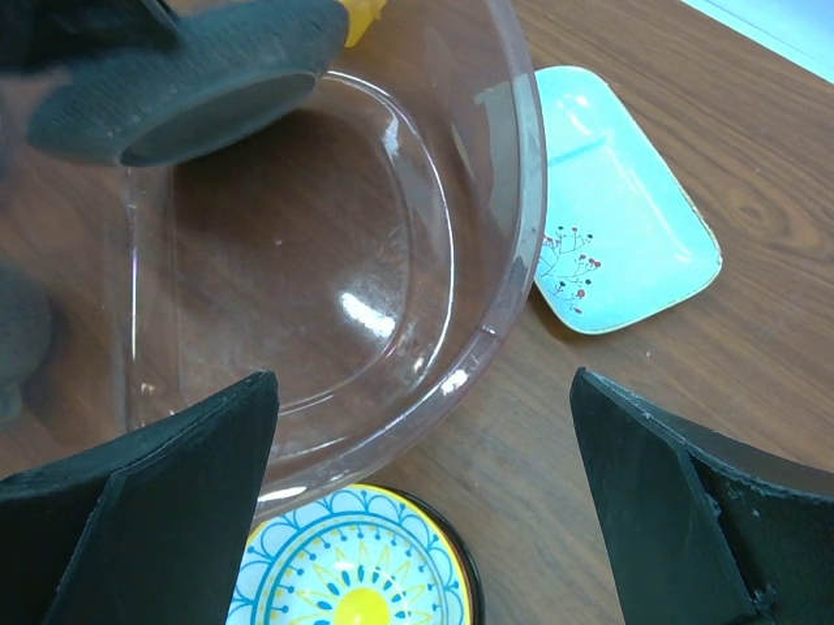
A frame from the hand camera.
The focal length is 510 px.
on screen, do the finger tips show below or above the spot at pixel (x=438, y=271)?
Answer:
below
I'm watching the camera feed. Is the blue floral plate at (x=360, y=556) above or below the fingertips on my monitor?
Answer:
below
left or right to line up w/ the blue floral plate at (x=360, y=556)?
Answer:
left
